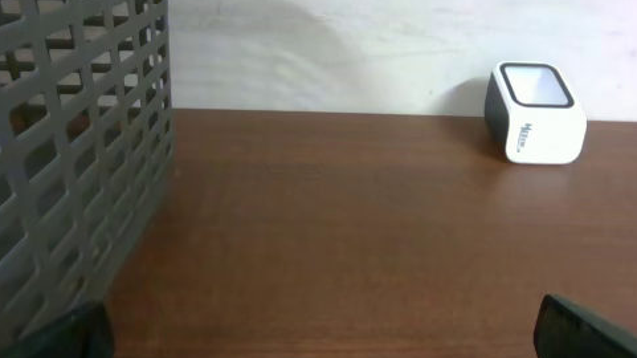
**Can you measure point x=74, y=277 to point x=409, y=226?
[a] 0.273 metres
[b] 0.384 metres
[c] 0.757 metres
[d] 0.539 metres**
a

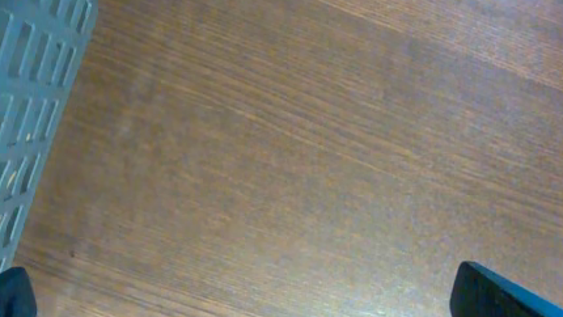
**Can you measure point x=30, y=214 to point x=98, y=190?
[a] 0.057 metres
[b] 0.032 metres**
a

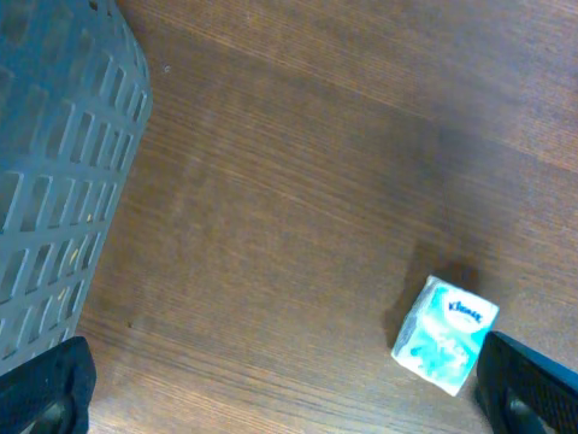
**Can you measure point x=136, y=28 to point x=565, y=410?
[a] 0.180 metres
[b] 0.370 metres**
b

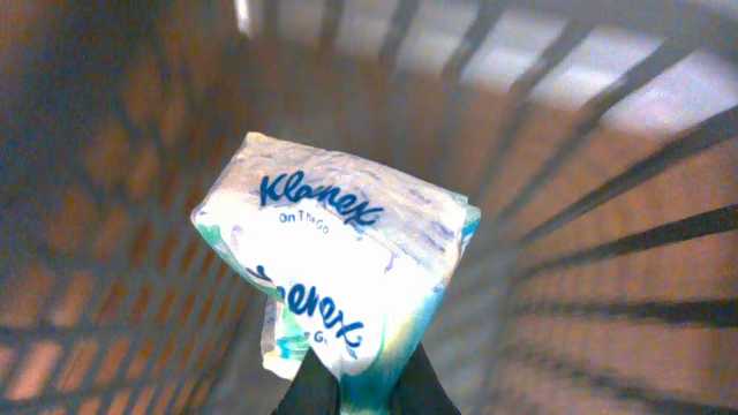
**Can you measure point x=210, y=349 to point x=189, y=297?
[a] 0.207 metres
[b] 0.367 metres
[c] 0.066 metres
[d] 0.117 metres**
c

